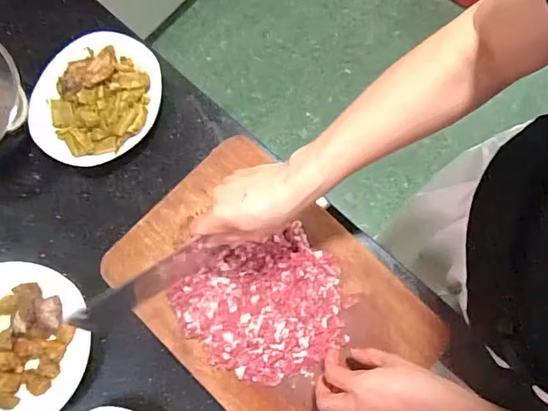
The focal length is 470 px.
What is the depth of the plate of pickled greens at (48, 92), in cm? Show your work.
Edges: (93, 32), (93, 167)
True size ≈ 18.8 cm
Size in the image = 167 - 32 = 135 px
Depth = focal length × true size / size in the image = 470 × 18.8 / 135 = 65.5 cm
